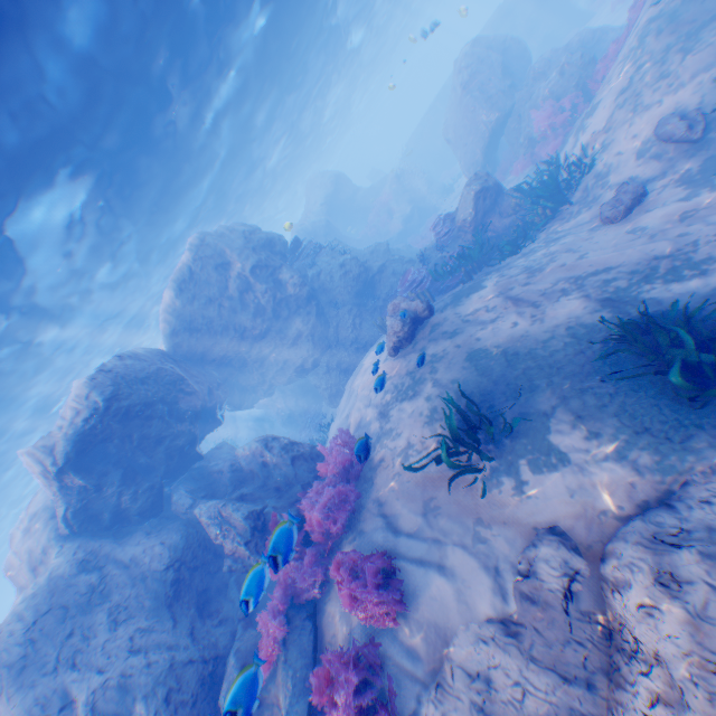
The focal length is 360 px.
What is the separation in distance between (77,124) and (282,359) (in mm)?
10119

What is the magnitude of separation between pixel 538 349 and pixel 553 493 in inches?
106

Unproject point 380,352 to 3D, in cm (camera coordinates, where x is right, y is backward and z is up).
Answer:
(44, -692, 10)

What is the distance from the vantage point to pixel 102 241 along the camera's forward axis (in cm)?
1447

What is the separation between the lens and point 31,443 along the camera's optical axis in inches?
887

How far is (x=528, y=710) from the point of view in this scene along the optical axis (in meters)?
4.22

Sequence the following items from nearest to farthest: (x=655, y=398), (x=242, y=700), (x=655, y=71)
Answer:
(x=242, y=700), (x=655, y=398), (x=655, y=71)

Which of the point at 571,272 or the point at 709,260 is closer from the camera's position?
the point at 709,260

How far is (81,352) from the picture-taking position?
20.0 meters

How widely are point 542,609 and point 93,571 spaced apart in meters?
9.62

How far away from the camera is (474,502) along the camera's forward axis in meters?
5.80

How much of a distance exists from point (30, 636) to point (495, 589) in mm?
9344

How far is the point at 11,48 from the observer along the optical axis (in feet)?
23.3

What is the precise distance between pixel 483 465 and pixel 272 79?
70.5ft

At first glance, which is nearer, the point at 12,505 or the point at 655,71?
the point at 655,71

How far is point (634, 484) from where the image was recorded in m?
4.73

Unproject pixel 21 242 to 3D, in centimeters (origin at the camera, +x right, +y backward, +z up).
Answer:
(-1004, -1070, 346)

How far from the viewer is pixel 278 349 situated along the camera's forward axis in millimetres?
16031

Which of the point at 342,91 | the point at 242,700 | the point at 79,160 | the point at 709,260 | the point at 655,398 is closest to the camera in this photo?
the point at 242,700

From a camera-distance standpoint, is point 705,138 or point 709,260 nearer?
point 709,260

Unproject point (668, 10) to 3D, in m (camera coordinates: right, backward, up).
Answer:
(8.50, -9.80, 9.51)

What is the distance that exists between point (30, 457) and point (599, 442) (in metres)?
12.5

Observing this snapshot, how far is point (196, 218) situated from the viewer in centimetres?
2198
